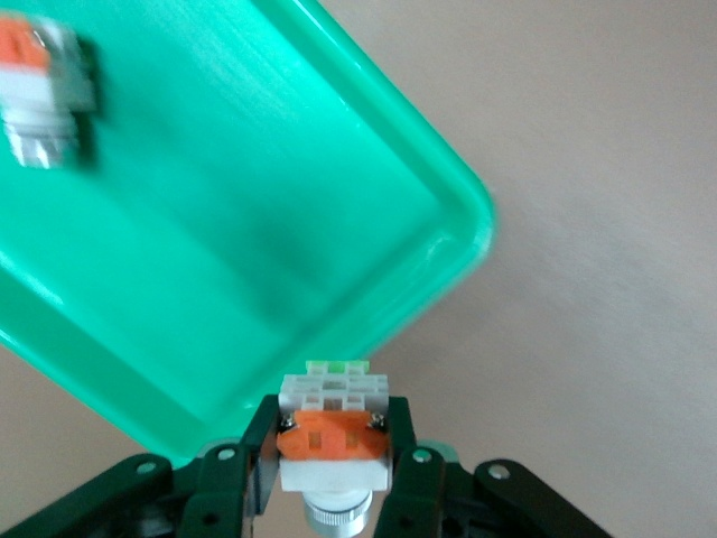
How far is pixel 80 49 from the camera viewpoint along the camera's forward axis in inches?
8.06

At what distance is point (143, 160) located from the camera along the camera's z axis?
0.23 m

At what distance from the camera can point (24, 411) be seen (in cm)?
29.9

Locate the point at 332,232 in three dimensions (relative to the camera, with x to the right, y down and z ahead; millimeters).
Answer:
(-16, -22, 233)

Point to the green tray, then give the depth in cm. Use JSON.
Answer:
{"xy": [225, 247], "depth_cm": 24.0}

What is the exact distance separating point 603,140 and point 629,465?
21.2 centimetres

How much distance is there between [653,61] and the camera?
19.2cm

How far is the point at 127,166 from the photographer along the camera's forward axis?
227mm

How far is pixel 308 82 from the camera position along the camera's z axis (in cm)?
20.5

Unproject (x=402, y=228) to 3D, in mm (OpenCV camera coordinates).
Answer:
(21, -24, 229)

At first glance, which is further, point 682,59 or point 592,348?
point 592,348

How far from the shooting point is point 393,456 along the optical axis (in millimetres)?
124

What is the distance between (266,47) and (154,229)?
0.11 m

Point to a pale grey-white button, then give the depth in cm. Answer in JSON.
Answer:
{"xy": [334, 418], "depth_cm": 13.6}

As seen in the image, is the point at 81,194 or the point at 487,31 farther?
the point at 81,194

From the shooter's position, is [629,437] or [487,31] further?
[629,437]

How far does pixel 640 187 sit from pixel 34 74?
0.28m

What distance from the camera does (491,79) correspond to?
0.655ft

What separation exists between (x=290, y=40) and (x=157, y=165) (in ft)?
0.31
